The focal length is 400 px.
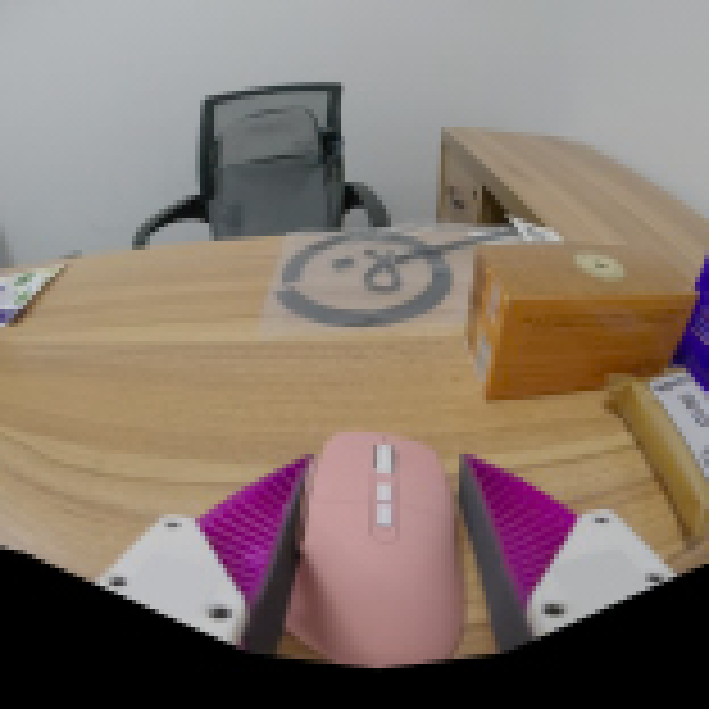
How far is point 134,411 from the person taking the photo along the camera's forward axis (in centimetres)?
24.4

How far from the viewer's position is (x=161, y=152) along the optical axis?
1.308m

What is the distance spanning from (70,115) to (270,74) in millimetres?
956

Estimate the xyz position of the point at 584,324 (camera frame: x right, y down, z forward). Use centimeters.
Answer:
(13.4, -1.4, 20.5)

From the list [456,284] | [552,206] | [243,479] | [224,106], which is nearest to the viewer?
[243,479]

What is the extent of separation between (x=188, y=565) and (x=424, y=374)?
0.209 meters

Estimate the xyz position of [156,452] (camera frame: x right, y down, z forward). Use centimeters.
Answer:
(-12.2, 6.3, 21.9)

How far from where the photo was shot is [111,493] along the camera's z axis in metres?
0.193

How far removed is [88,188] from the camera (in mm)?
1368

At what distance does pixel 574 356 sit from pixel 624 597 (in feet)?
0.627

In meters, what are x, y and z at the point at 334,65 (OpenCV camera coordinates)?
(-0.088, -1.005, 1.130)

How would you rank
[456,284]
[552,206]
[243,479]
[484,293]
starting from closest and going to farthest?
[243,479], [484,293], [456,284], [552,206]

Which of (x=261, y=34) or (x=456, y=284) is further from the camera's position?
(x=261, y=34)

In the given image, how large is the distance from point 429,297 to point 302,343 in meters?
0.116

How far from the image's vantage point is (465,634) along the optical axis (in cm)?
13.8

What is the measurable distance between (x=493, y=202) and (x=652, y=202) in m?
0.338

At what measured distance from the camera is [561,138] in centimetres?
103.0

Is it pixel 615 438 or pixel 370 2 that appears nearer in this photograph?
pixel 615 438

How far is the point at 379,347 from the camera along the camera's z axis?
0.289 m

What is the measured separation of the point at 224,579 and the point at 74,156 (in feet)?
6.335

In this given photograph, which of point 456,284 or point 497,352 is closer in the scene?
point 497,352

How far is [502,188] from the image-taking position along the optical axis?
1.945ft

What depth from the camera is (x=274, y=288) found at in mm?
352
